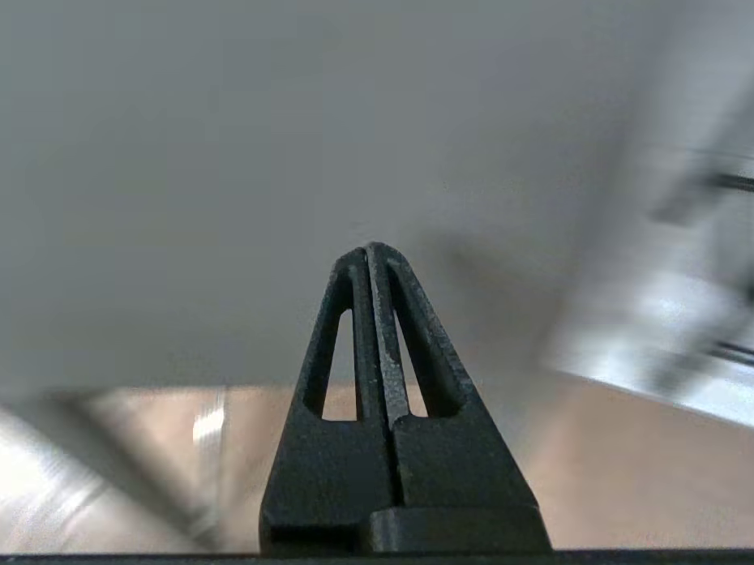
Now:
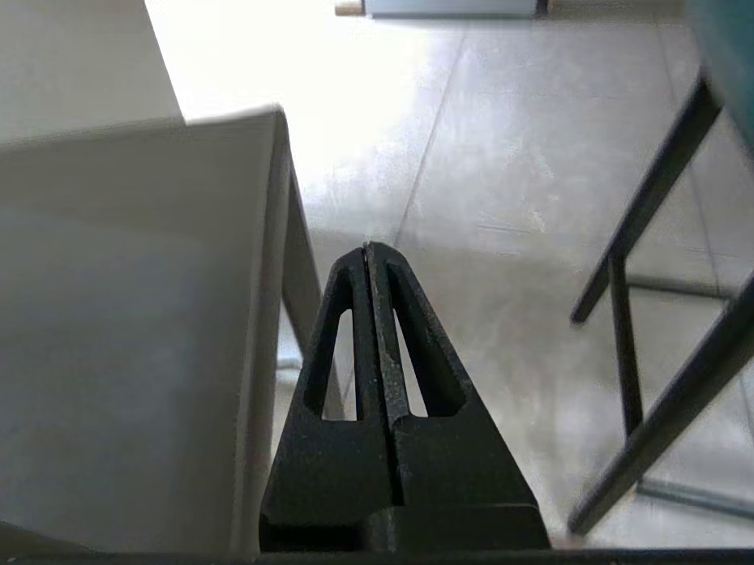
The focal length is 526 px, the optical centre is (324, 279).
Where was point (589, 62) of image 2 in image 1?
out of view
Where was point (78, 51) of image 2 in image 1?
out of view
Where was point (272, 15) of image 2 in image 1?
out of view
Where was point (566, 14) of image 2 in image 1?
out of view
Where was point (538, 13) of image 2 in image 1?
out of view
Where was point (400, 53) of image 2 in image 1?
out of view
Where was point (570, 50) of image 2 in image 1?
out of view
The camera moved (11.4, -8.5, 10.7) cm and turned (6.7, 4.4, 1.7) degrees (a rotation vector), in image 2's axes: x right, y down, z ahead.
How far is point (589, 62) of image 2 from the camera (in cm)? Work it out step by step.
In image 1: out of view, so can't triangulate
Depth ≈ 158.7 cm
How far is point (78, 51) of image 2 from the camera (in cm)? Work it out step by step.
In image 1: out of view, so can't triangulate
Depth ≈ 88.0 cm
